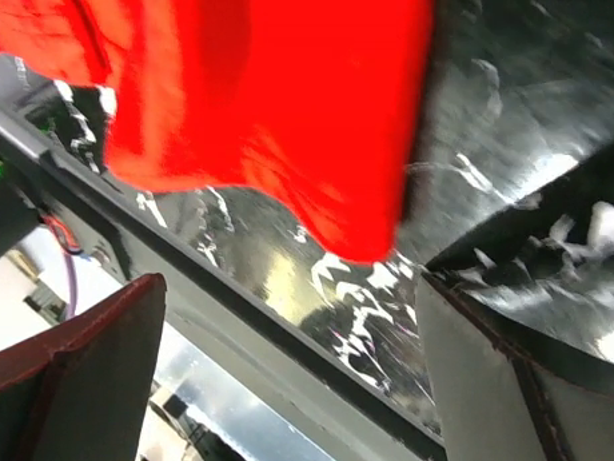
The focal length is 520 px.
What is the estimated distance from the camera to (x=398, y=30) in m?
0.091

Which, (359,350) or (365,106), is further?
(359,350)

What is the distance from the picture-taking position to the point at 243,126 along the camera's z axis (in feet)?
0.429

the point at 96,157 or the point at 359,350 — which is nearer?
the point at 359,350

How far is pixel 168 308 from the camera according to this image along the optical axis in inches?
14.45

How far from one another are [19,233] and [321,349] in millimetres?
229

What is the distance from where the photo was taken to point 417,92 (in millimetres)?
101

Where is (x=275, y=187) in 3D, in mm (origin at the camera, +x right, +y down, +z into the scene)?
(-9, -12, 150)

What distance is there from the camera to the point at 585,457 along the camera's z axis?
6.4cm

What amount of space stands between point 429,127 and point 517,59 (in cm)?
2.5

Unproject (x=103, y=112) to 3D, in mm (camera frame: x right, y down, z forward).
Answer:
(-83, -48, 210)

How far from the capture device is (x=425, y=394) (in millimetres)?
209

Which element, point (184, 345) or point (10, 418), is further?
point (184, 345)

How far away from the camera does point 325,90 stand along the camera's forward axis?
0.361ft

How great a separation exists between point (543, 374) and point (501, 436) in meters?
0.019

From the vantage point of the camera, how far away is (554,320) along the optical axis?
5.04 inches

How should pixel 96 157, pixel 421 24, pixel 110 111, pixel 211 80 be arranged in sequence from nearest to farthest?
pixel 421 24
pixel 211 80
pixel 110 111
pixel 96 157

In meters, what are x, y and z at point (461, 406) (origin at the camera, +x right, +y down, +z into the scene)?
(0.032, 0.037, 0.111)

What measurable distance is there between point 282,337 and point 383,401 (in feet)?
0.202

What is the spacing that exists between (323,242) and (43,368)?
0.078 meters

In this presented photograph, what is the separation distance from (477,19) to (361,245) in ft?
0.207

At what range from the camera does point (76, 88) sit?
0.689 feet

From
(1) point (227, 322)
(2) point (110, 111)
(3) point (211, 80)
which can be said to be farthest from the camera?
(1) point (227, 322)
